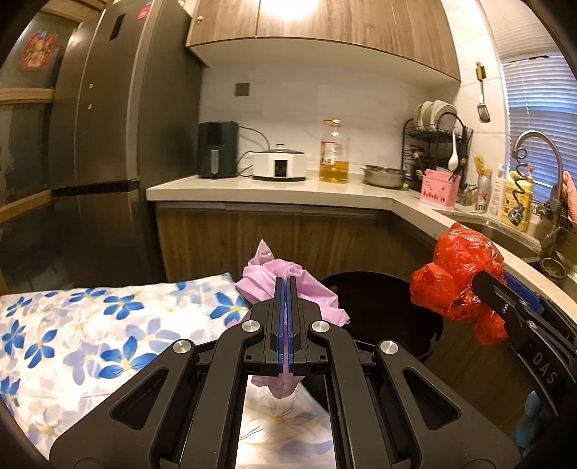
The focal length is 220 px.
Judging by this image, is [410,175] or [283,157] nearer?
[283,157]

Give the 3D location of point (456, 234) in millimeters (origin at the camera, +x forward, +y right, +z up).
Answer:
(136, 134, -4)

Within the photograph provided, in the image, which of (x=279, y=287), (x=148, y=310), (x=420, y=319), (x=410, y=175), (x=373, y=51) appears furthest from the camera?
(x=410, y=175)

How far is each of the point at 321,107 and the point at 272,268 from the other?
51.14 inches

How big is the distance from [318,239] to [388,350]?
78.2 cm

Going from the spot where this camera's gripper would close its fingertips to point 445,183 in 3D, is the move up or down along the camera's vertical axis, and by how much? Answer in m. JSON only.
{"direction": "up", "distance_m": 0.208}

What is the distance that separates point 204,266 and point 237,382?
905 mm

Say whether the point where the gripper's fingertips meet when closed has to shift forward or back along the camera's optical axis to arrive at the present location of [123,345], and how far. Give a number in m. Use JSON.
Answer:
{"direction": "forward", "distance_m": 0.109}

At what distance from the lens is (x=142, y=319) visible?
0.316 metres

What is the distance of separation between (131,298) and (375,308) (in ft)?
1.691

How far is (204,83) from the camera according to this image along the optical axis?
1.109 meters

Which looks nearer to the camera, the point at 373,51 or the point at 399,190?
the point at 373,51

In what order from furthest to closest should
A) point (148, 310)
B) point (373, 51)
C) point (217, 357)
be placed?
point (373, 51) > point (148, 310) > point (217, 357)

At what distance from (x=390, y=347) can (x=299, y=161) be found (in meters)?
1.018

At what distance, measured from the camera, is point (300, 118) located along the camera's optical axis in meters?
1.191

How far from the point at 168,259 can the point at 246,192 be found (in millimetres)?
484

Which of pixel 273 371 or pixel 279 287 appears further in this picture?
pixel 279 287

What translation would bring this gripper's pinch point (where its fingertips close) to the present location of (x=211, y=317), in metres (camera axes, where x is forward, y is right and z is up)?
(0.240, -0.138, -0.128)

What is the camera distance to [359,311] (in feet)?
1.362

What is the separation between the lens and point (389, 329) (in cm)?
38.1

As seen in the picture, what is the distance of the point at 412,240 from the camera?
2.087 feet

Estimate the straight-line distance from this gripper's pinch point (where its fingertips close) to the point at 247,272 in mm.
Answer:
27

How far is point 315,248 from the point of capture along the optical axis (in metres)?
0.853

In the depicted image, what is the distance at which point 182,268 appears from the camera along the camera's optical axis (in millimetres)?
895

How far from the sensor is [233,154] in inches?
42.55

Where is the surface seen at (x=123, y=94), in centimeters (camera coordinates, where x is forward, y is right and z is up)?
(52.3, -59.9, 49.8)

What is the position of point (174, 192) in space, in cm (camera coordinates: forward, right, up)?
(76.9, -43.3, 14.7)
